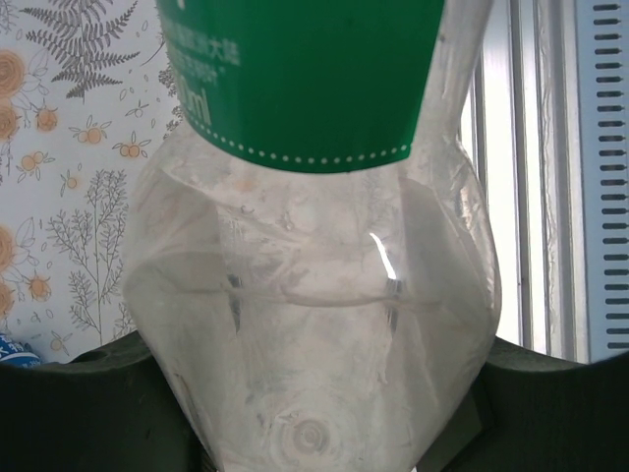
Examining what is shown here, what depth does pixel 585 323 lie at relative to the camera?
28.4 cm

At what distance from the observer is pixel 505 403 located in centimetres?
6.0

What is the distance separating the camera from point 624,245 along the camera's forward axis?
0.931ft

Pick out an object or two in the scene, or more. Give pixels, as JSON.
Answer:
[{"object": "bottle", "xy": [314, 275]}]

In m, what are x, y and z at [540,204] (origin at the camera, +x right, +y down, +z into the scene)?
(0.174, -0.025, 0.289)

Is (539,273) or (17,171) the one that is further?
(17,171)

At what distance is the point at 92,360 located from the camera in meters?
0.071

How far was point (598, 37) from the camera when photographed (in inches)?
11.44

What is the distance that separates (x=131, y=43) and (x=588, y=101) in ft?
1.194

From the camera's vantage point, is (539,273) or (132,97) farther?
(132,97)

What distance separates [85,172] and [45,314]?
0.395 feet

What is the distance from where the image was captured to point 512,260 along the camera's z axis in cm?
28.9

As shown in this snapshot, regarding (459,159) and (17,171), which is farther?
(17,171)

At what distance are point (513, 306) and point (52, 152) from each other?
0.388 meters

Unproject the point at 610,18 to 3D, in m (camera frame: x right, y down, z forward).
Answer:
(0.227, -0.165, 0.289)

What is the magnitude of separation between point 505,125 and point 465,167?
4.4cm

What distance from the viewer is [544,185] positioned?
289 millimetres

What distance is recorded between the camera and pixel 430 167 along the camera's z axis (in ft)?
0.981
